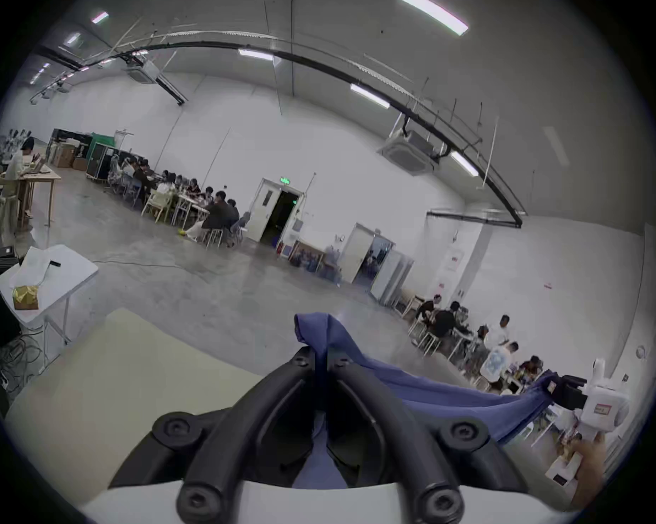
Measure how much further back point [350, 215] is relative to point [425, 340].
approx. 2.58 m
Next: depth of point [281, 297] minus depth of point [173, 275].
approx. 1.29 m
Say the depth of point [370, 351].
approx. 3.01 m
what depth is point [304, 287] at
approx. 4.66 m
Straight-line distance, point [281, 297] to point [370, 351]?
approx. 1.81 m
What distance separates point [322, 135] from the camera?
approx. 6.10 m
